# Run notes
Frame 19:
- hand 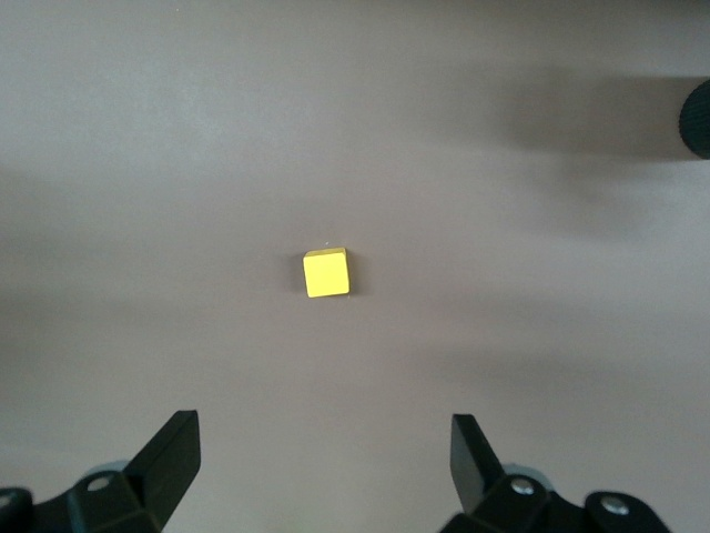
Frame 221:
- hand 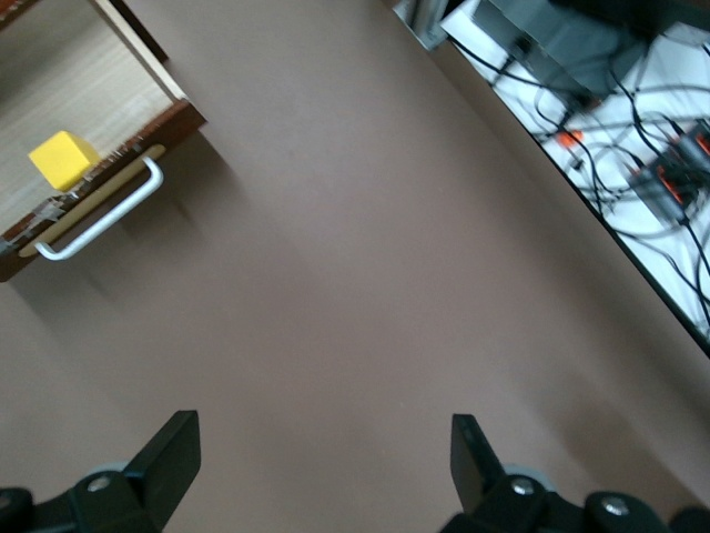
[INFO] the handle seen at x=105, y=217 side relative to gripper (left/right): left
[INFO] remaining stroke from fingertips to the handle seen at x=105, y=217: 34 cm
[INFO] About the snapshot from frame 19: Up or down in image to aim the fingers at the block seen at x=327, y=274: up
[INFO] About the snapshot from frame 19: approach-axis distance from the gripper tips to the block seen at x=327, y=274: 35 cm
